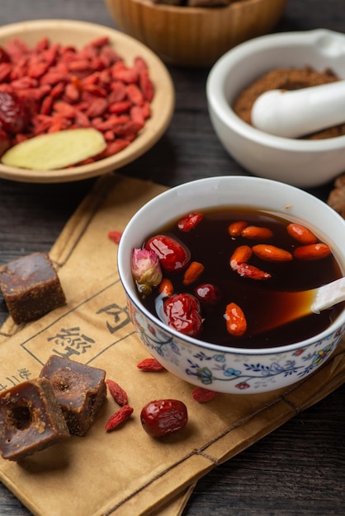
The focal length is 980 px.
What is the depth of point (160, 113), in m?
0.535
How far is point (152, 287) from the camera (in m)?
0.415
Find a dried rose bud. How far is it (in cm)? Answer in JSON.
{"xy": [146, 269], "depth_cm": 41.2}
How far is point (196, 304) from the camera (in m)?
0.404
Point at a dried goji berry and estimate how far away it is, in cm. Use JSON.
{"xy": [312, 251], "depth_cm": 42.7}
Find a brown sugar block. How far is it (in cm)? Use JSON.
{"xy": [76, 391], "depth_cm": 40.3}
